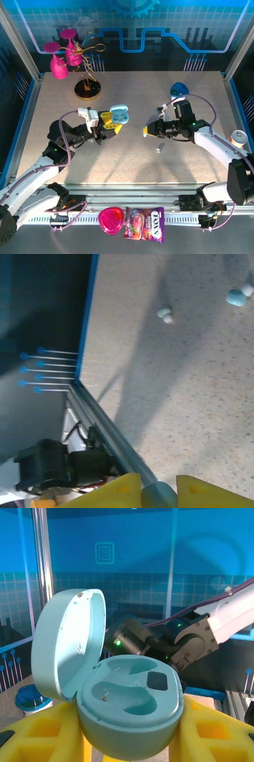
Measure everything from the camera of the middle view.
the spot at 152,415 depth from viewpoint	0.403 metres
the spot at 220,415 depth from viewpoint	0.283 metres
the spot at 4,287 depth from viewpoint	0.655 metres
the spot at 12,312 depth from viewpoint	0.681 metres
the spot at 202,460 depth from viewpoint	0.304 metres
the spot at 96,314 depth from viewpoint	0.635 metres
